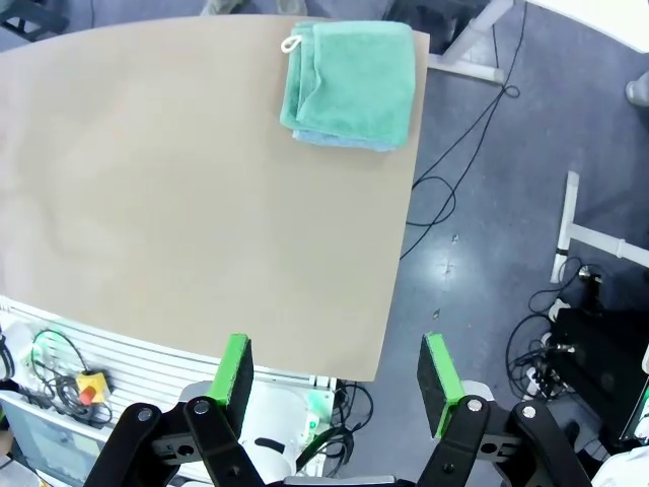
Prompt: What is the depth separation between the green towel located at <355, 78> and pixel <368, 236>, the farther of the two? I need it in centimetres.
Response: 9.9

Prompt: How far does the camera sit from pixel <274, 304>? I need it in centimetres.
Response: 60.8

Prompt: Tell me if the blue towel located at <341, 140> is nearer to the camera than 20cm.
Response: nope

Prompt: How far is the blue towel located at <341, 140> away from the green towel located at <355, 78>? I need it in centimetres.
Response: 9.2

